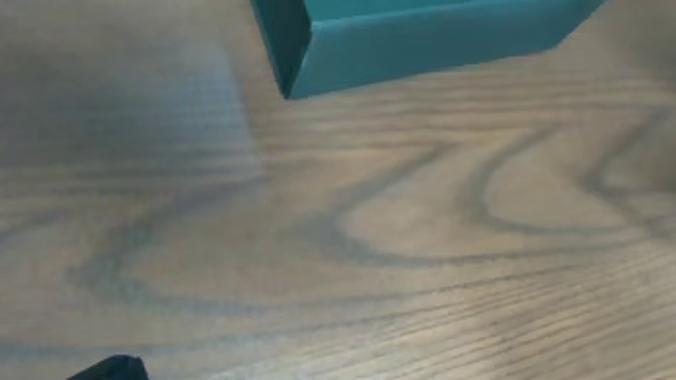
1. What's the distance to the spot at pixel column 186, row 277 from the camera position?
33.7 centimeters.
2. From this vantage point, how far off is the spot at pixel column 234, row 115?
Maybe 36.8 centimeters.
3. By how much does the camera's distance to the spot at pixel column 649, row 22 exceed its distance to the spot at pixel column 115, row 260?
Just about 14.2 centimeters.
